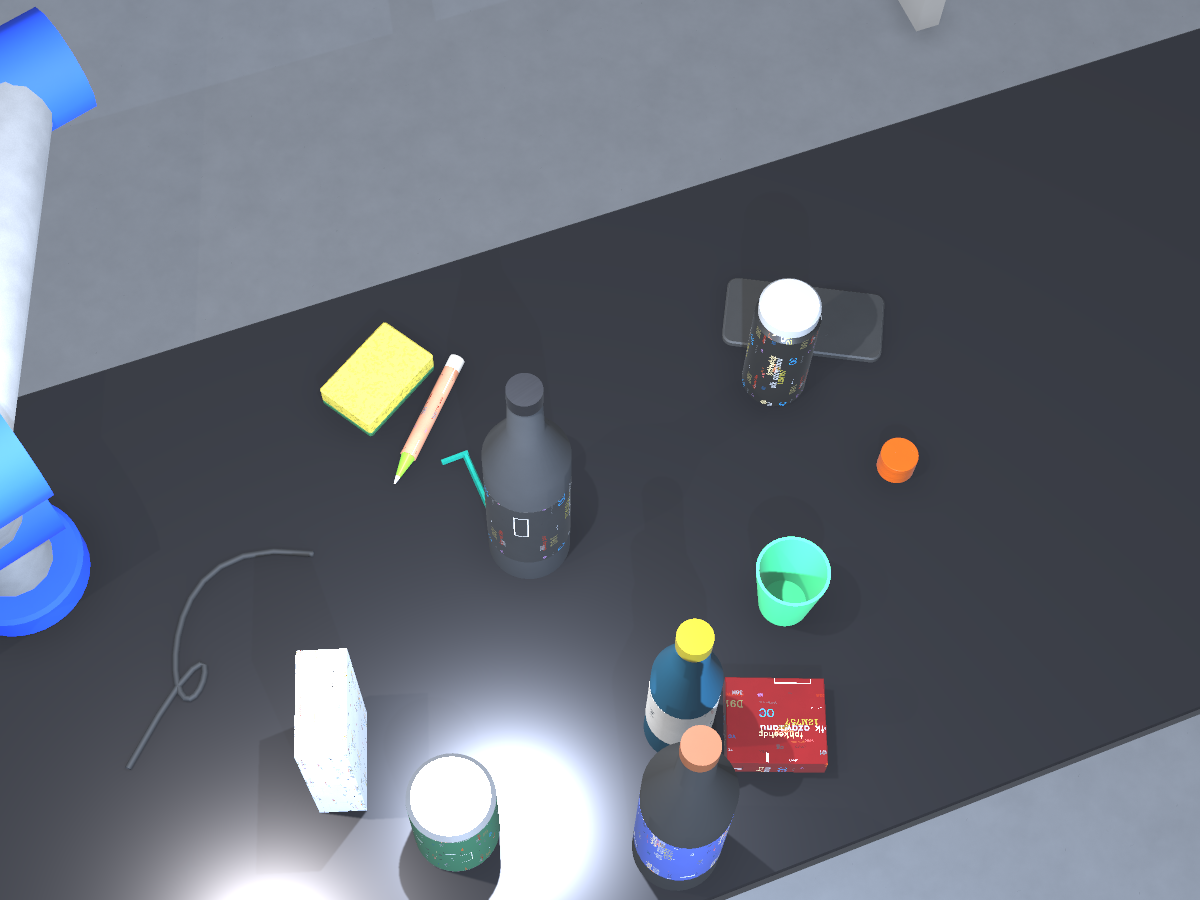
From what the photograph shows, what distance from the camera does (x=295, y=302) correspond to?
2546 millimetres

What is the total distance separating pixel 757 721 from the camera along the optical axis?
1560 mm

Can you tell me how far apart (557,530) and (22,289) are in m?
0.495

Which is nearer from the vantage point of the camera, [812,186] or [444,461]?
[444,461]

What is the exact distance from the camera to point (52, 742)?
5.138 ft

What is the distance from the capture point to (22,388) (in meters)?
2.475

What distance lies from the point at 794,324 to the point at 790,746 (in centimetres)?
37.5

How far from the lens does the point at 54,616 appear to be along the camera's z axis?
159.9 cm

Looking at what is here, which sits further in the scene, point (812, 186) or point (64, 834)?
point (812, 186)

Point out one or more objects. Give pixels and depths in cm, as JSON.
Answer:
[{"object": "jar", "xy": [781, 341], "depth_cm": 161.4}]

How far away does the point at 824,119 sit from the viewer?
8.890ft

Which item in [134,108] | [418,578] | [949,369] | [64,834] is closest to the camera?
[64,834]

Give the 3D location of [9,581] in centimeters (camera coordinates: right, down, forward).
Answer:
(-51.9, 11.6, 156.0)

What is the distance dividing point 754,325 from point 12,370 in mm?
660

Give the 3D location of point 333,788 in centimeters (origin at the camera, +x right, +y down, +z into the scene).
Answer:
(-22.2, 28.2, 147.7)

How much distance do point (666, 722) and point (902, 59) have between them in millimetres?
1580

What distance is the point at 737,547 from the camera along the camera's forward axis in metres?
1.663

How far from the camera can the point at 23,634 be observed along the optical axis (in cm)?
160.3
